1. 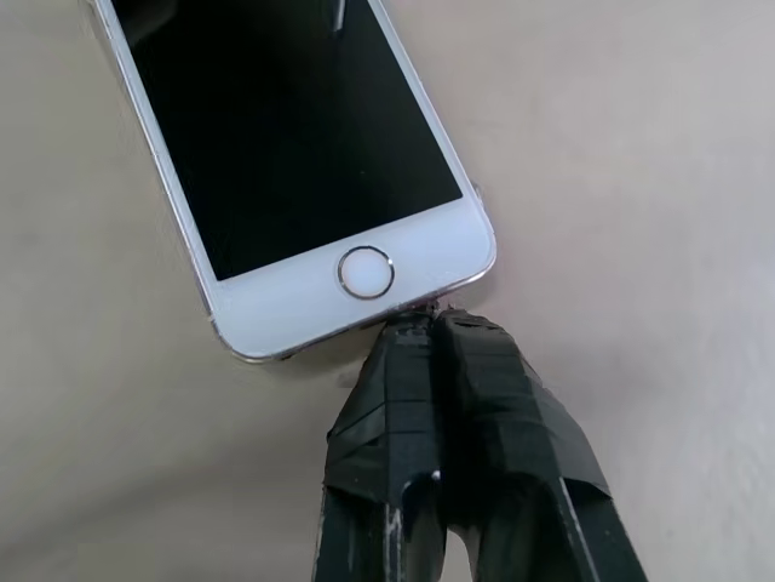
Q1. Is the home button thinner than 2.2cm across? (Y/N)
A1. Y

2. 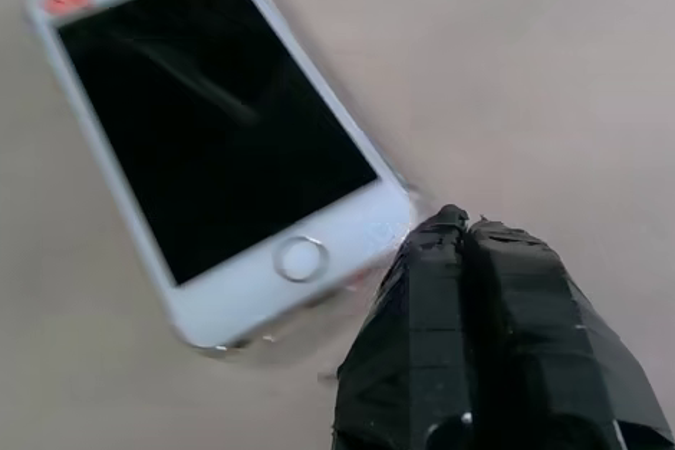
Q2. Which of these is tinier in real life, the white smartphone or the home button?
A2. home button

